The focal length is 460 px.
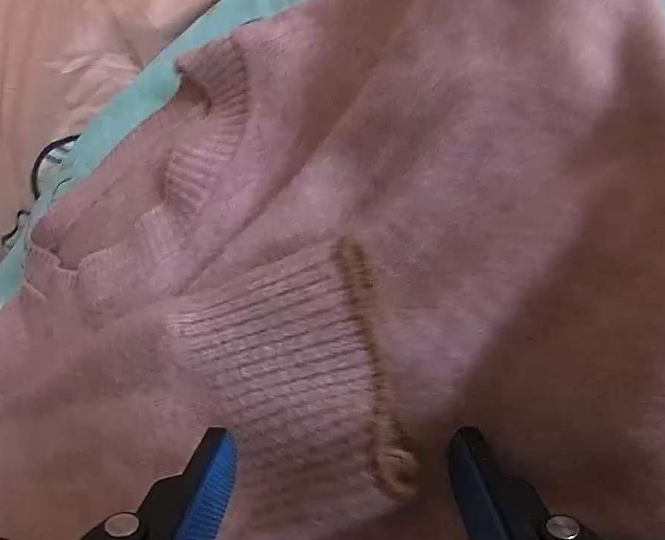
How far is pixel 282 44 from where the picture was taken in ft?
0.603

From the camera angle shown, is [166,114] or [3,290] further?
[3,290]

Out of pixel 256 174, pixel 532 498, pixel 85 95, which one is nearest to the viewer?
pixel 532 498

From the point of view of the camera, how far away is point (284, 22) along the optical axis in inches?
7.48

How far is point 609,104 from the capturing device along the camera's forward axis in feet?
0.309

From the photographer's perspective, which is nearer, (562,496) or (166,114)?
(562,496)

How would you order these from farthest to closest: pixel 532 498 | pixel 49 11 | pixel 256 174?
pixel 49 11 → pixel 256 174 → pixel 532 498

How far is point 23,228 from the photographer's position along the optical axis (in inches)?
11.98

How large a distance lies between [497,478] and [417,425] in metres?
0.029

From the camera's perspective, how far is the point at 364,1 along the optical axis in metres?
0.166

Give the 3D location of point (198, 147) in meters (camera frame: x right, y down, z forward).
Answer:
(-0.059, -0.054, 0.191)

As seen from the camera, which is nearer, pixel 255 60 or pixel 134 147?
pixel 255 60

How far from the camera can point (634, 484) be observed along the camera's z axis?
2.77 inches

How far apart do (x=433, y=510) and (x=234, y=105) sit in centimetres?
17.4

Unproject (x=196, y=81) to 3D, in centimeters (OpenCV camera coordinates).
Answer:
(-6.8, -9.6, 21.1)

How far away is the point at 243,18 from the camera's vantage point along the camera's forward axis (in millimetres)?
221

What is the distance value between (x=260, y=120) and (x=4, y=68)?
8.75 inches

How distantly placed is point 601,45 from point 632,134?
0.089 feet

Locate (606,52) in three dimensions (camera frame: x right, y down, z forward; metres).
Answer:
(0.070, -0.059, 0.094)

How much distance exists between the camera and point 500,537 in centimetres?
6.5

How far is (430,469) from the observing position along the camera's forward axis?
103 mm

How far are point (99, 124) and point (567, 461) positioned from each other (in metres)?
0.321

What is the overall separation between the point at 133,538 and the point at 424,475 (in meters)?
0.070
